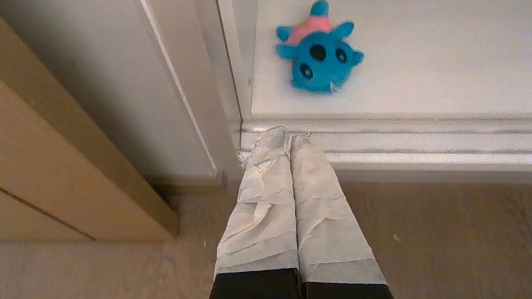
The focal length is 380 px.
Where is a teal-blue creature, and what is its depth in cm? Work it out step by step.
Position in the image: (323, 57)
Opposite edges: (292, 68), (353, 28)
Size in pixels = √((353 − 292)² + (68 − 28)²) = 73 px
Real size ≈ 13.9 cm
Distance from the camera = focal length × real size ÷ size in pixels = 380 × 13.9 ÷ 73 = 72.4 cm
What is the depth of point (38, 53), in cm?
40.3
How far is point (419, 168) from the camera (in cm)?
68.0
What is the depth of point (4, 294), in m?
0.69
